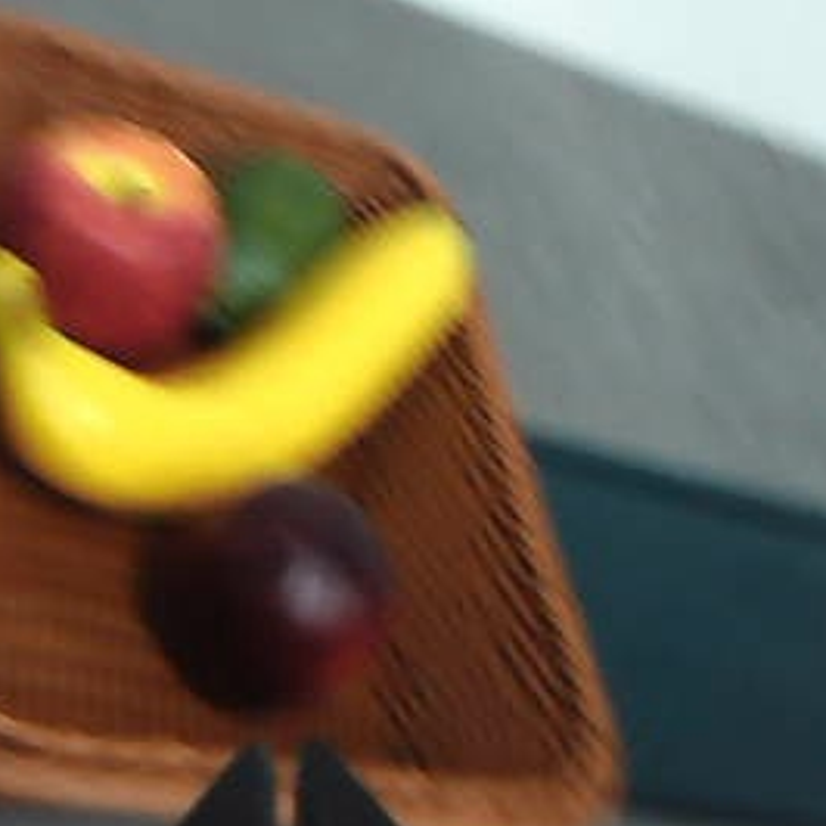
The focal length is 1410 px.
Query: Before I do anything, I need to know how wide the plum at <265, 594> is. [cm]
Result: 6.8 centimetres.
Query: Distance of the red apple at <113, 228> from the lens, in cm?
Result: 39.6 centimetres.
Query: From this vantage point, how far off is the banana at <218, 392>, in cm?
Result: 40.5 centimetres.
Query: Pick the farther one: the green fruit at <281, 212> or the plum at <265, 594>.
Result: The green fruit.
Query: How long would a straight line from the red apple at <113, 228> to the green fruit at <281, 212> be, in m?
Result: 0.080 metres.
